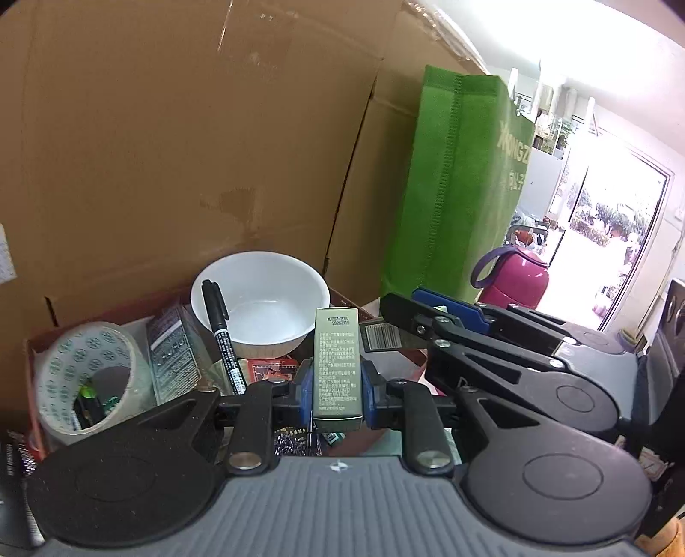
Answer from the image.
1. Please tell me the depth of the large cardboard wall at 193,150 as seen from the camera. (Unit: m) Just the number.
0.198
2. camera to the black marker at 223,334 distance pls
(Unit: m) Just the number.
0.197
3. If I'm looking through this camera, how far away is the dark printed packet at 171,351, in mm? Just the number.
177
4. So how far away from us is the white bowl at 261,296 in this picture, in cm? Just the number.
29.2
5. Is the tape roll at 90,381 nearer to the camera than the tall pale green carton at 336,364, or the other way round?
tall pale green carton
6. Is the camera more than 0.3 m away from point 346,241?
yes
